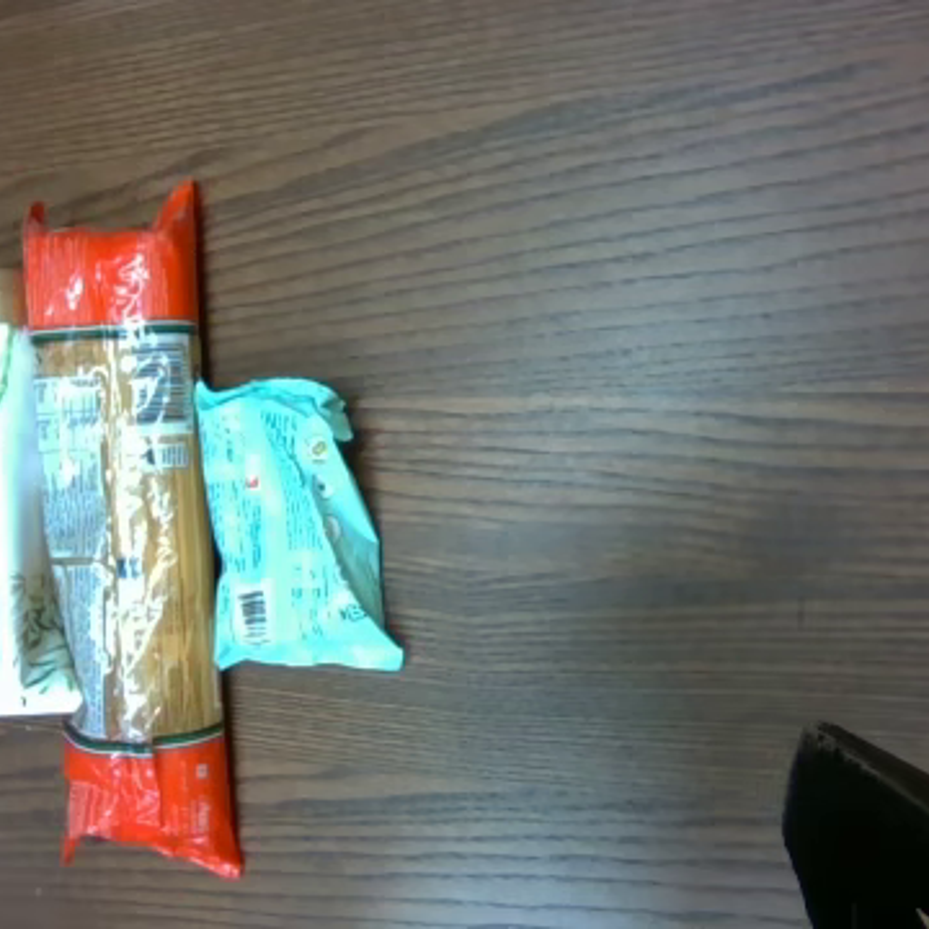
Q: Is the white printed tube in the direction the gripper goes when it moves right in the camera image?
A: No.
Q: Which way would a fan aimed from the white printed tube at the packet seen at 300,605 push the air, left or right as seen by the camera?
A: Right.
